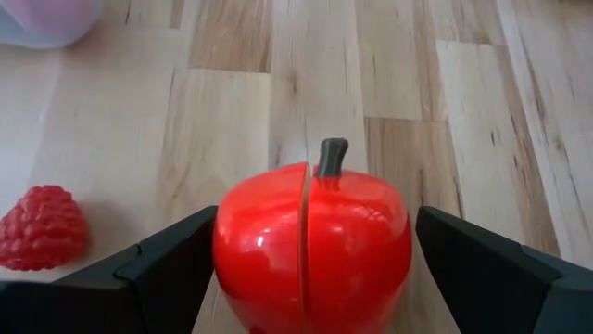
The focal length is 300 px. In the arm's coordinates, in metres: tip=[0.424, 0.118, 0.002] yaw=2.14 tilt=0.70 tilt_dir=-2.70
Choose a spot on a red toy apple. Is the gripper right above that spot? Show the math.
Red toy apple: pixel (310, 245)
Where the gripper would land: (326, 221)
Gap right in the image ≈ -0.011 m
Gap up in the image ≈ -0.012 m
Image right, in the arm's axes = (cos(yaw), sin(yaw)) = (cos(2.14), sin(2.14)) = (-0.539, 0.842)
Image up, in the arm's axes = (-sin(yaw), cos(yaw)) = (-0.842, -0.539)
Move = gap right × image right + gap up × image up = -0.011 × (-0.539, 0.842) + (-0.012) × (-0.842, -0.539) = (0.016, -0.003) m
Target = tip + move = (0.424, 0.118) + (0.016, -0.003) = (0.440, 0.115) m
Length of the move = √(0.016² + (-0.003)²) = 0.016 m
Lined up (within 0.02 m)? 0.016 < 0.02, so yes
